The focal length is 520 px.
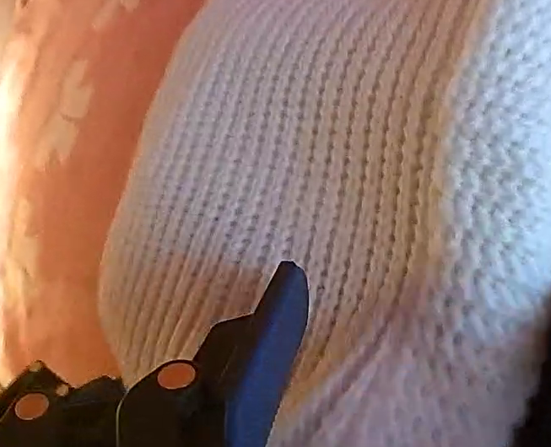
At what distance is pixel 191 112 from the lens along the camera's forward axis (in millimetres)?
166

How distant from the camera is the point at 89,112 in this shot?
0.397 meters

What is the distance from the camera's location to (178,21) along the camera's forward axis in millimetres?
334

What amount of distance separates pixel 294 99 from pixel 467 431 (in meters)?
0.095

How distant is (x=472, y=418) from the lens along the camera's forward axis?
9.6 centimetres

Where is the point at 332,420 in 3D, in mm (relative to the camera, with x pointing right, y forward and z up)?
(10, 106, -42)

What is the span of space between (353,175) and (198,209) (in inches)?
2.00

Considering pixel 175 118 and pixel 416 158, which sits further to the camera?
pixel 175 118

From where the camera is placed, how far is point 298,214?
13.1 cm

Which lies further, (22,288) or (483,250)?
(22,288)

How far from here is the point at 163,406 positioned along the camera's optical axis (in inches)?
3.10

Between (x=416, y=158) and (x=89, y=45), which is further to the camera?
(x=89, y=45)

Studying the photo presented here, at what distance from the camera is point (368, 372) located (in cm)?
10.5

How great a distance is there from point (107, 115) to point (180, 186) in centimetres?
24.3

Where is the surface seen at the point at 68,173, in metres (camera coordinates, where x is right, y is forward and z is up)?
(-0.166, 0.390, 0.033)

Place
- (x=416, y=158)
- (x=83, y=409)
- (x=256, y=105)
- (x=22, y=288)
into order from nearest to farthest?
1. (x=83, y=409)
2. (x=416, y=158)
3. (x=256, y=105)
4. (x=22, y=288)

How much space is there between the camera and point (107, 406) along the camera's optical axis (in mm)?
83

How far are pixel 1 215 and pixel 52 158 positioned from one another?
12.7cm

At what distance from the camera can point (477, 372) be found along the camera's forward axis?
96 mm

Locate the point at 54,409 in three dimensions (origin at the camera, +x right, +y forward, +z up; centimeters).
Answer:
(-4.0, 8.0, -3.3)

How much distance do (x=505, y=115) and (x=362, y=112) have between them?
0.037 metres

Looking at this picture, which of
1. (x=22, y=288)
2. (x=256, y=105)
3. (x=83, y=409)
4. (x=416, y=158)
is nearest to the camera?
(x=83, y=409)

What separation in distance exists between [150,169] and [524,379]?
127mm
